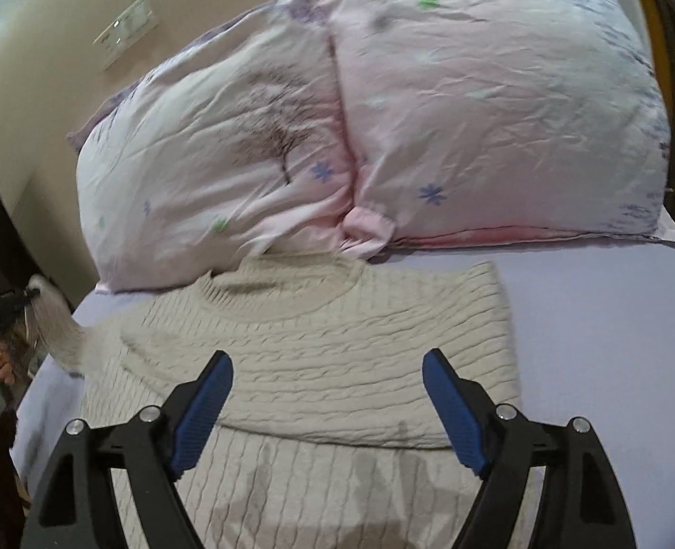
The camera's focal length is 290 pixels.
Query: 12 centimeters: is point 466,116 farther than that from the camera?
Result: Yes
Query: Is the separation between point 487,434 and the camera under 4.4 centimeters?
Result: No
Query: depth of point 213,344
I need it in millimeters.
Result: 282 millimeters
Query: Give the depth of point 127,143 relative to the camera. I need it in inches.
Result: 10.9 inches
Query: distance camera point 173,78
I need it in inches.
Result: 9.8 inches
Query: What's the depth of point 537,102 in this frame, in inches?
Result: 6.9 inches
